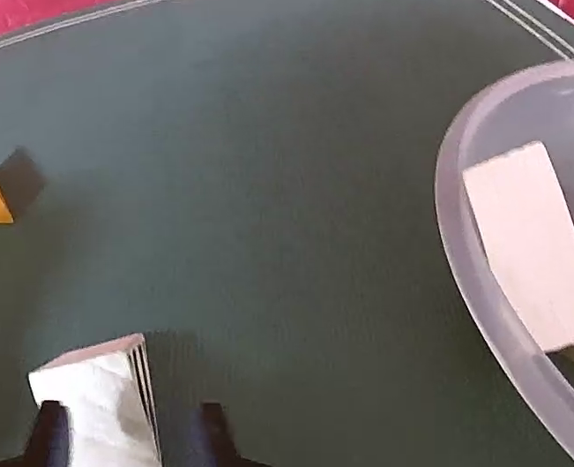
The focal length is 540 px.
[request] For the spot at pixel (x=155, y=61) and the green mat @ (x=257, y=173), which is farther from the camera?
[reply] I think the spot at pixel (x=155, y=61).
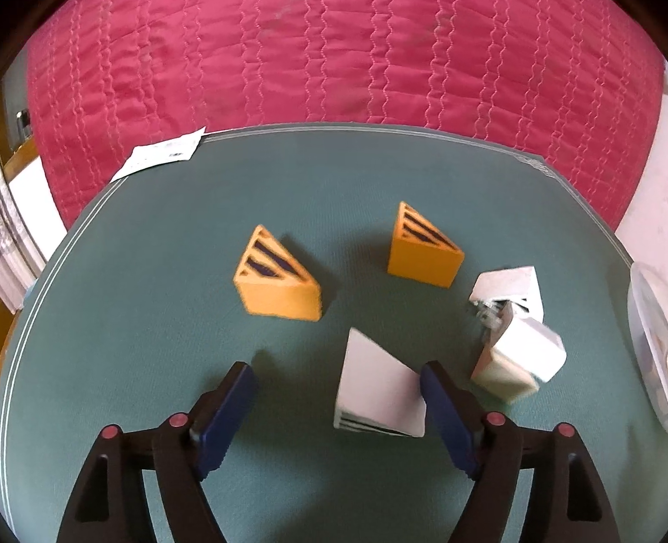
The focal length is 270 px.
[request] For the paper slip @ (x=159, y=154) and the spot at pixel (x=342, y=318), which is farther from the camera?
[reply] I think the paper slip @ (x=159, y=154).
